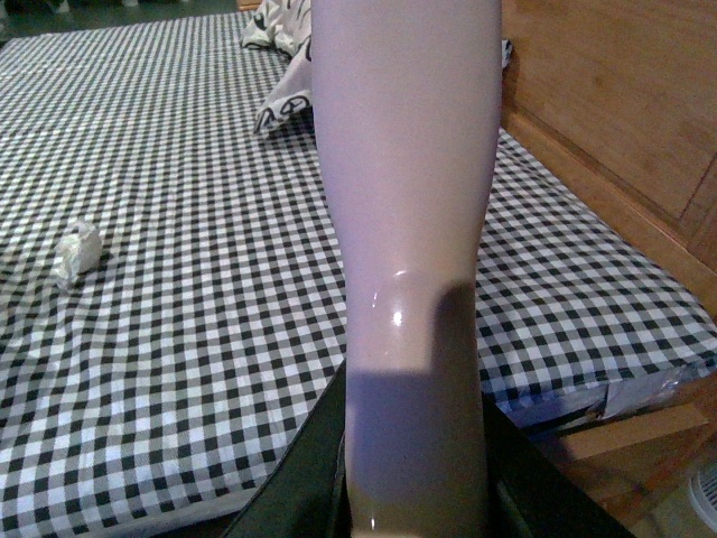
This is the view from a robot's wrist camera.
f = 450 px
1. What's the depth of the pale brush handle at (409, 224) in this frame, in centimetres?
7.9 cm.
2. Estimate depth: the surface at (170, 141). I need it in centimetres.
74.7 cm.
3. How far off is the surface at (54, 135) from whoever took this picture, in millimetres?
780 mm.
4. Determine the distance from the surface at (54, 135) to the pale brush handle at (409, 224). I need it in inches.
36.2 in.
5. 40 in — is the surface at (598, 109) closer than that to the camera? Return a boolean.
True
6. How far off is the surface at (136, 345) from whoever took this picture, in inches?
17.0 in.
